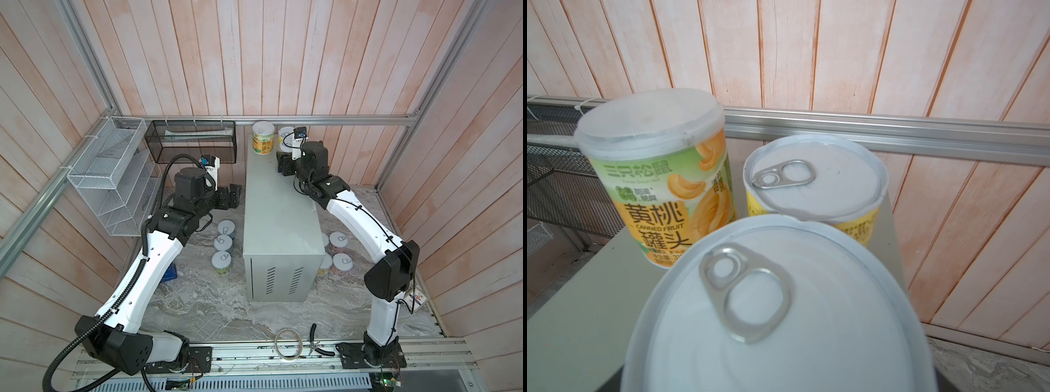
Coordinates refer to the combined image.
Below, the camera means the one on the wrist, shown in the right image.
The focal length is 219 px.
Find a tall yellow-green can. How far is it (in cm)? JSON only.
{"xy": [663, 177], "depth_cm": 10.6}
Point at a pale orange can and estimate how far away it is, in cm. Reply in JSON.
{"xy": [779, 322], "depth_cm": 6.0}
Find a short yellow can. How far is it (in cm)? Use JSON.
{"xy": [815, 183], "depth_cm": 11.0}
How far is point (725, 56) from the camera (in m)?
0.289
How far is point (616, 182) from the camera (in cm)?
10.7
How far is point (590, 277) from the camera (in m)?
0.145
